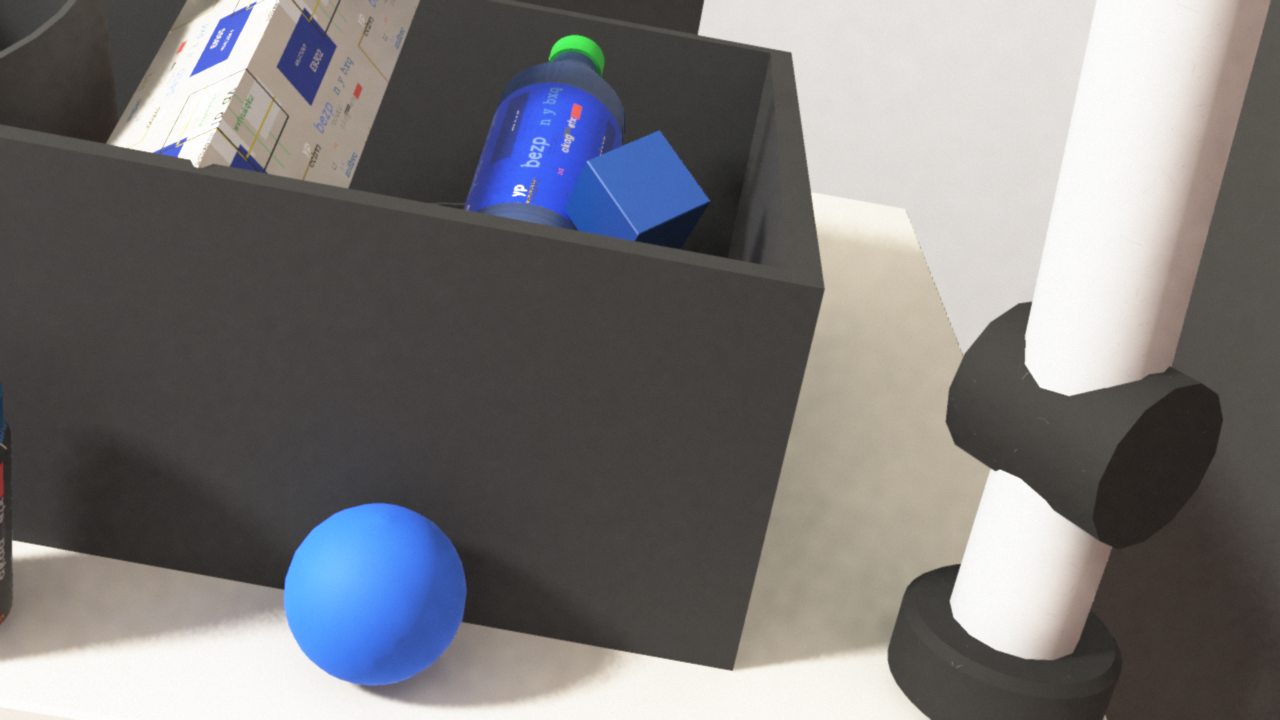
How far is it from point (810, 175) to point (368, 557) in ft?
9.682

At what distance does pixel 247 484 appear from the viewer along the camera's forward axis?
0.570m

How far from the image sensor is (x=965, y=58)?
10.148 ft

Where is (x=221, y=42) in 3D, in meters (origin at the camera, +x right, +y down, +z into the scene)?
(-0.172, -0.130, 0.596)

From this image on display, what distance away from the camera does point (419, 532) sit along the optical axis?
1.729 feet

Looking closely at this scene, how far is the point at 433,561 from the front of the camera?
1.714 feet

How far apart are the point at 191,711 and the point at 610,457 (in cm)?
17.6

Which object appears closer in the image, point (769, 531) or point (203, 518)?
point (203, 518)

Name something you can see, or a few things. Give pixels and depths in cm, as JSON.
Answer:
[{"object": "ball", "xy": [375, 594], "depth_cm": 50.8}]

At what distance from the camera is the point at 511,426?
1.812 feet

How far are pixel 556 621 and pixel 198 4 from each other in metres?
0.315

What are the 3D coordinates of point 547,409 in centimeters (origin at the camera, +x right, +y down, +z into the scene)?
(-3.5, 1.9, 54.8)

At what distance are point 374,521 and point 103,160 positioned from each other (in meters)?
0.162

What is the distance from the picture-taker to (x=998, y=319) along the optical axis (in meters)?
0.562

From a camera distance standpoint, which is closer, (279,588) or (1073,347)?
(1073,347)

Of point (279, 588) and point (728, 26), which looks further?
point (728, 26)

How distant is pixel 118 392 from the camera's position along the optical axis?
1.828 ft

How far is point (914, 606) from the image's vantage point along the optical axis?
59.4 centimetres
